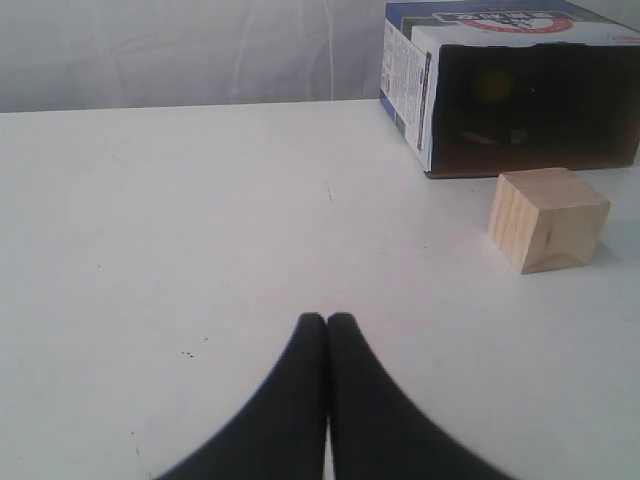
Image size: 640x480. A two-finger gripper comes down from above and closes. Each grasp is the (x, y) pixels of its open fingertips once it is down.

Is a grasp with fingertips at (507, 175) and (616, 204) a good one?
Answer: No

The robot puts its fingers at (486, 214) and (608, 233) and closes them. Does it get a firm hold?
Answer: Yes

